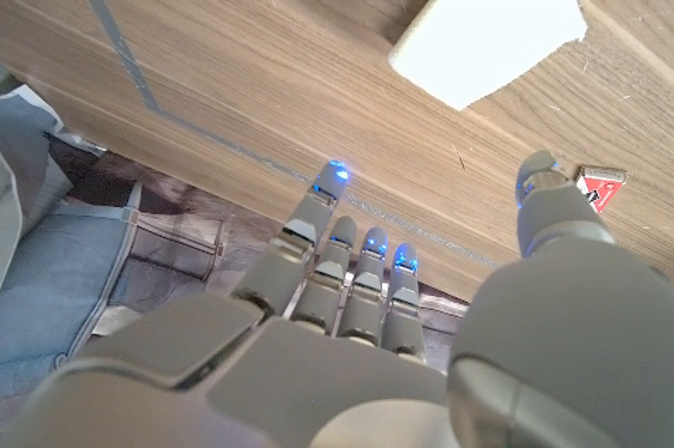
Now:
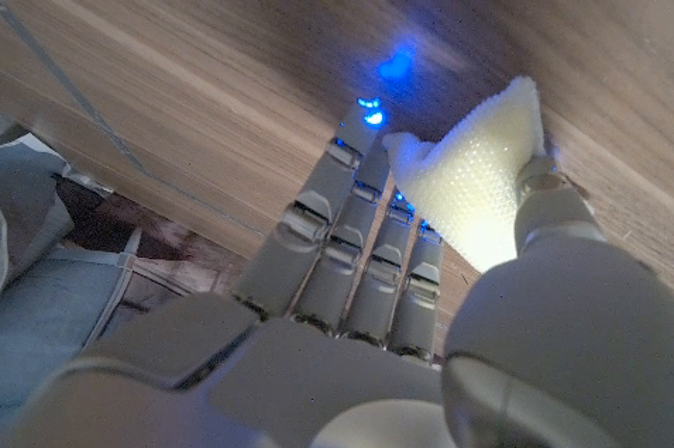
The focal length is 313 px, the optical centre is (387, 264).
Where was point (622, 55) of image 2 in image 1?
out of view
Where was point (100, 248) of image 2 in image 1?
[104, 203]
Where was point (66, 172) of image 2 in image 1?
[58, 131]
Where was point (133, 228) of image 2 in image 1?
[133, 184]
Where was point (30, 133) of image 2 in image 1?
[24, 83]
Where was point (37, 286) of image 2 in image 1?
[48, 241]
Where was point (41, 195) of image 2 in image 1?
[39, 152]
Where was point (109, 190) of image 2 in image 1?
[102, 149]
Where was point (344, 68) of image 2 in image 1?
out of view
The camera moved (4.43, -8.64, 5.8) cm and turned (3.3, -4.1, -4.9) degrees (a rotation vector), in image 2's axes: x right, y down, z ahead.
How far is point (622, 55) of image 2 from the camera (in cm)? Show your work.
In image 1: out of view, so can't triangulate
Depth ≈ 9.2 cm
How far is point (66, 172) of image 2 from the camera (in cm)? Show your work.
In image 1: (58, 131)
Lens distortion: small, but non-square pixels can throw off triangulation
Depth ≈ 57.6 cm
